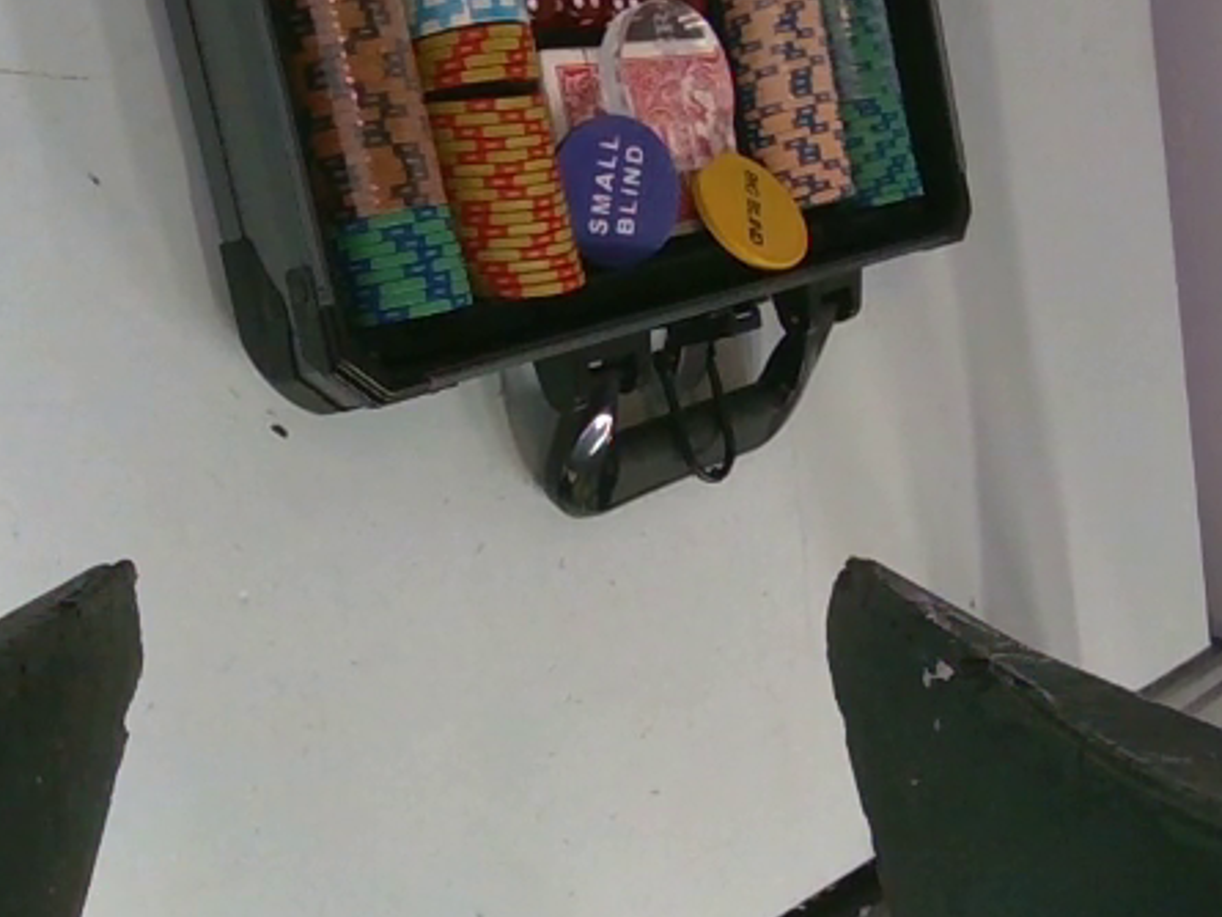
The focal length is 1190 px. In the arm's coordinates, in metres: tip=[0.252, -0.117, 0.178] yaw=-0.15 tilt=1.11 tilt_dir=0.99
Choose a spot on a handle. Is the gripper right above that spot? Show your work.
Handle: at (616, 459)
Spot straight below the gripper: (28, 562)
Error right in the picture ≈ 0.181 m
Error up in the picture ≈ 0.029 m
Picture right, in the arm's axes = (cos(yaw), sin(yaw)) = (cos(-0.15), sin(-0.15)) = (0.989, -0.149)
Picture up, in the arm's axes = (-sin(yaw), cos(yaw)) = (0.149, 0.989)
Move = error right × picture right + error up × picture up = 0.181 × (0.989, -0.149) + 0.029 × (0.149, 0.989) = (0.183, 0.002) m
Target = tip + move = (0.252, -0.117) + (0.183, 0.002) = (0.435, -0.115) m
Distance to move = √(0.183² + 0.002²) = 0.183 m
Lined up (within 0.02 m)? 0.183 ≥ 0.02, so no
